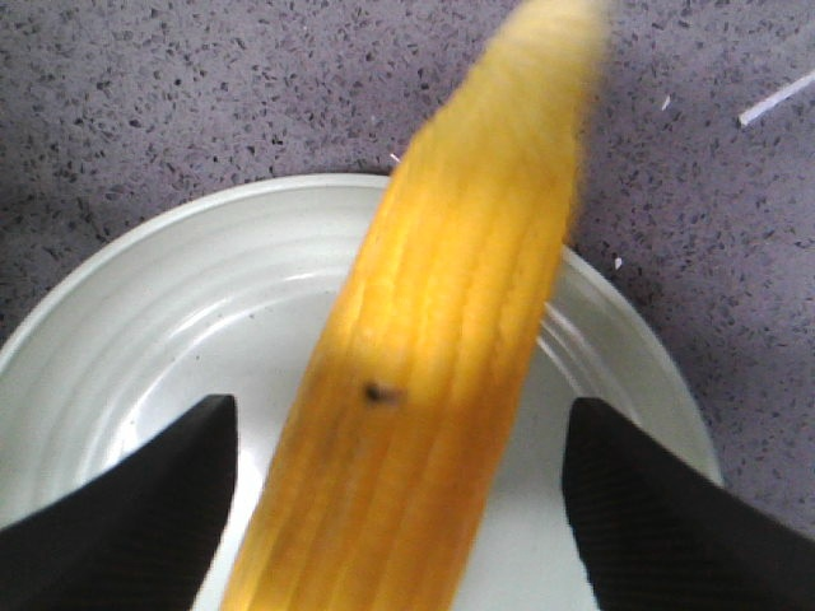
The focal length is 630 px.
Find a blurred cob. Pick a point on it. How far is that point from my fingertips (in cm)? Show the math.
Where the fingertips would meet: pixel (408, 443), depth ≈ 12.0 cm
Blurred cob: pixel (446, 357), depth ≈ 13.8 cm
Ahead = object depth - fingertip depth = 13.8 - 12.0 = 1.8 cm
Right of the fingertips ≈ 0.8 cm
Down from the fingertips ≈ -1.4 cm
Distance = √(ahead² + right² + down²) = √(1.8² + 0.8² + (-1.4)²) = 2.4 cm
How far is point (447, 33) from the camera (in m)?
0.196
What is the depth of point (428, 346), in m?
0.139
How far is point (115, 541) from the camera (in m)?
0.071
